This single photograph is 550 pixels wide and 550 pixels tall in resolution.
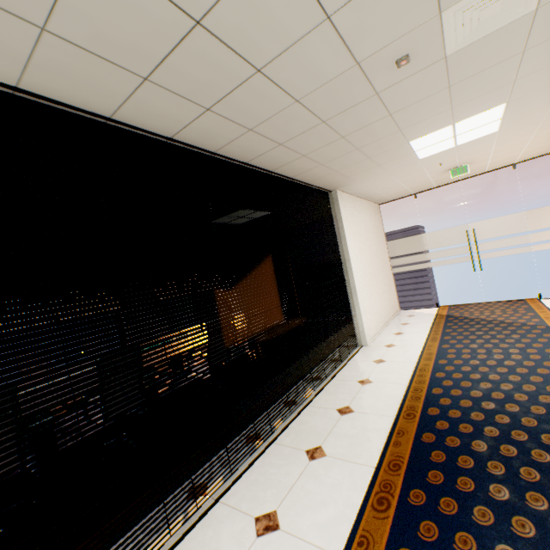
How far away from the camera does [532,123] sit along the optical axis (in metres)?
3.77

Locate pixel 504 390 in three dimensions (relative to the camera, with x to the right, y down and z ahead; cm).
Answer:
(240, 121, 287)

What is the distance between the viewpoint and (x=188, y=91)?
1.86 m

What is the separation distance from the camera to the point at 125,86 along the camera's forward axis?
1.71 meters

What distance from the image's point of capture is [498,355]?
3.70 metres

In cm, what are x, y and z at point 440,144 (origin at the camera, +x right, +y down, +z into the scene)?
(233, -184, 388)

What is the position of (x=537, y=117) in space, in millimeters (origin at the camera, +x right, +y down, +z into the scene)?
(3423, -2056, 3586)

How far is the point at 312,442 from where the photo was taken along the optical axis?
2.68 m

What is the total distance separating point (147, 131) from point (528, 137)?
5.61 metres

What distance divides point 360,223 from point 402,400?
12.9ft

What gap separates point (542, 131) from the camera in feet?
13.7

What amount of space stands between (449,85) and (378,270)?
4550 millimetres

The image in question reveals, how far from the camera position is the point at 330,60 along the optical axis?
1840mm

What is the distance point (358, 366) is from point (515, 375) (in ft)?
6.12

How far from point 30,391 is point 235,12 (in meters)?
2.23

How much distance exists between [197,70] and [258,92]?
480 millimetres

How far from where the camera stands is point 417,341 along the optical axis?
16.0ft

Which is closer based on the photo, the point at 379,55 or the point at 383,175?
the point at 379,55

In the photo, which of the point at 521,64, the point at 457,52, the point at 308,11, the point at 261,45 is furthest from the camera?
the point at 521,64

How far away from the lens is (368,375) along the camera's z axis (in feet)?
12.9

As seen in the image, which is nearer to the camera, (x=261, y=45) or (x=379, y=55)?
(x=261, y=45)

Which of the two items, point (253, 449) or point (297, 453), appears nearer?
point (297, 453)

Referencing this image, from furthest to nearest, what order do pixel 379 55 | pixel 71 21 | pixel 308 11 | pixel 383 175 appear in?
1. pixel 383 175
2. pixel 379 55
3. pixel 308 11
4. pixel 71 21
